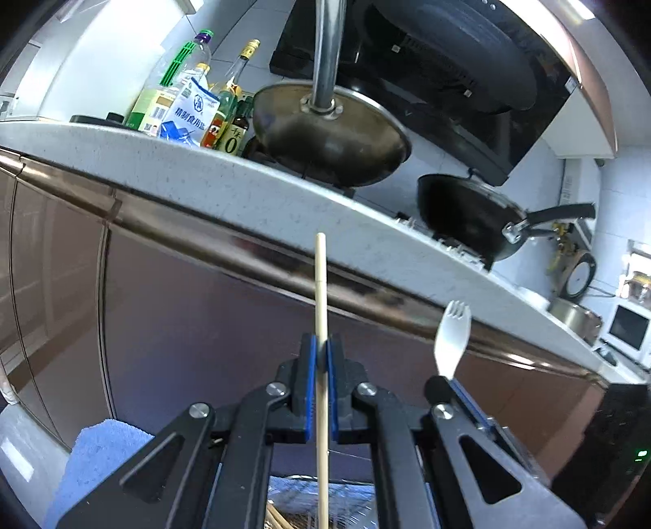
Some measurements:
What's the camera's distance to point <289, 446>?
23.6 centimeters
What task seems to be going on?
Handling or sorting kitchen utensils
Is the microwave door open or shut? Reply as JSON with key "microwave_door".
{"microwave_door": "shut"}
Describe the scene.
A black gripper holds a pale wooden stick upright in a kitchen with glossy dark cabinets. Pans, bottles and a stove are on the counter above, and a white fork-like utensil stands at the right. The view is tilted and wide-angle.
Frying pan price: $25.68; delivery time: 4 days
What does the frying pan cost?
The frying pan costs $25.68.
